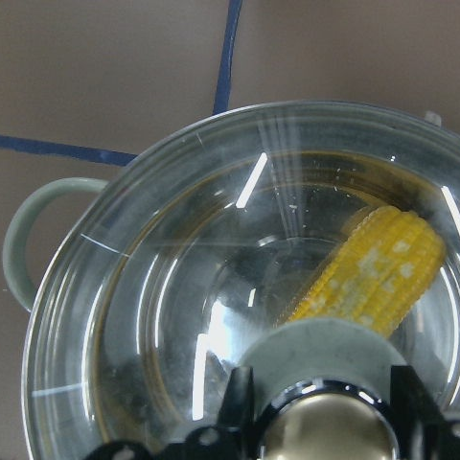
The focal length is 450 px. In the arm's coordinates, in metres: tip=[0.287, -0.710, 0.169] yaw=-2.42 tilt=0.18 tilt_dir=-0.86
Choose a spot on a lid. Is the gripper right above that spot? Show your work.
Lid: at (185, 263)
Where the gripper would land: (321, 390)
Offset right in the picture ~ -0.071 m
Offset up in the picture ~ 0.046 m
Picture right, in the arm's axes = (cos(yaw), sin(yaw)) = (cos(-2.42), sin(-2.42)) = (-0.751, -0.661)
Picture up, in the arm's axes = (-sin(yaw), cos(yaw)) = (0.661, -0.751)
Move = offset right * picture right + offset up * picture up = -0.071 * (-0.751, -0.661) + 0.046 * (0.661, -0.751) = (0.084, 0.012) m
New position = tip + move = (0.287, -0.710) + (0.084, 0.012) = (0.371, -0.698) m
Distance to move = sqrt(0.084**2 + 0.012**2) = 0.085 m
Lined up (within 0.02 m)? 0.085 >= 0.02, so no
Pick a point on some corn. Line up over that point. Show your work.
Corn: at (389, 259)
Where the gripper would land: (321, 390)
Offset right in the picture ~ 0.041 m
Offset up in the picture ~ 0.047 m
Picture right, in the arm's axes = (cos(yaw), sin(yaw)) = (cos(-2.42), sin(-2.42)) = (-0.751, -0.661)
Picture up, in the arm's axes = (-sin(yaw), cos(yaw)) = (0.661, -0.751)
Move = offset right * picture right + offset up * picture up = 0.041 * (-0.751, -0.661) + 0.047 * (0.661, -0.751) = (0.000, -0.062) m
New position = tip + move = (0.287, -0.710) + (0.000, -0.062) = (0.287, -0.772) m
Distance to move = sqrt(0.000**2 + (-0.062)**2) = 0.062 m
Lined up already (within 0.02 m)? 0.062 >= 0.02, so no
